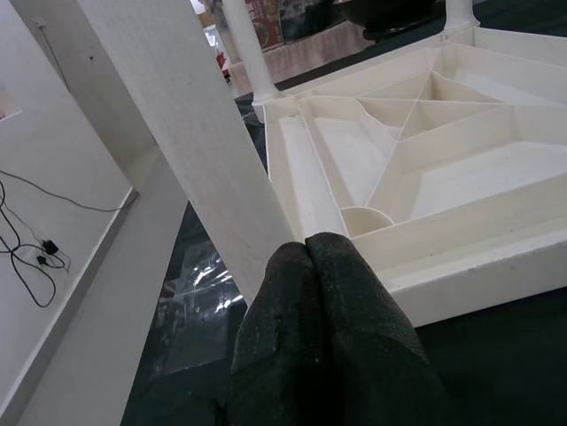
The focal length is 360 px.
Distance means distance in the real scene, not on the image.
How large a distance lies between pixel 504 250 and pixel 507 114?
0.129 m

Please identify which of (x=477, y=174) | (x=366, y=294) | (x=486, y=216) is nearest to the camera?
(x=366, y=294)

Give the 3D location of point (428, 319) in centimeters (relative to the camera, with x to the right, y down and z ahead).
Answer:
(5.9, 4.3, 15.0)

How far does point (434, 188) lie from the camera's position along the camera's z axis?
0.221 metres

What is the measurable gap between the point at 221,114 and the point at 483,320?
0.454 ft

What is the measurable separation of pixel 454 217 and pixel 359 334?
11.5 centimetres

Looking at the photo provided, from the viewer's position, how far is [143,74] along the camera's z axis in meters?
0.106

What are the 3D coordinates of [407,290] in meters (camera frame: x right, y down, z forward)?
(0.048, 0.030, 0.141)

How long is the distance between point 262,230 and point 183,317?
16.2 centimetres

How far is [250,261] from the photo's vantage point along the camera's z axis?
136 mm

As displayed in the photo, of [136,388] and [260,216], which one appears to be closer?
[260,216]

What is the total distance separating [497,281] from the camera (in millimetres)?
143

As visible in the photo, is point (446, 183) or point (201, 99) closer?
point (201, 99)

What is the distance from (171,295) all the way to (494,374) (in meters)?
0.227

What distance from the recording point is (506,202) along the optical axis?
153 mm

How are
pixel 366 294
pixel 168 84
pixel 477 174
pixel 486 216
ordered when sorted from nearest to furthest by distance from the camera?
1. pixel 366 294
2. pixel 168 84
3. pixel 486 216
4. pixel 477 174

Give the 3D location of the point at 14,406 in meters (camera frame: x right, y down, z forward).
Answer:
(-0.767, 0.541, 1.026)

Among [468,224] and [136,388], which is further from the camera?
[136,388]

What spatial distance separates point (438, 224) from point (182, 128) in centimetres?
11.3

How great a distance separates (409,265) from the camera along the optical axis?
0.531 ft

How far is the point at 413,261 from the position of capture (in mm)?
162

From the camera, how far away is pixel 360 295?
6.8 centimetres

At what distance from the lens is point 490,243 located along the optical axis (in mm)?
157
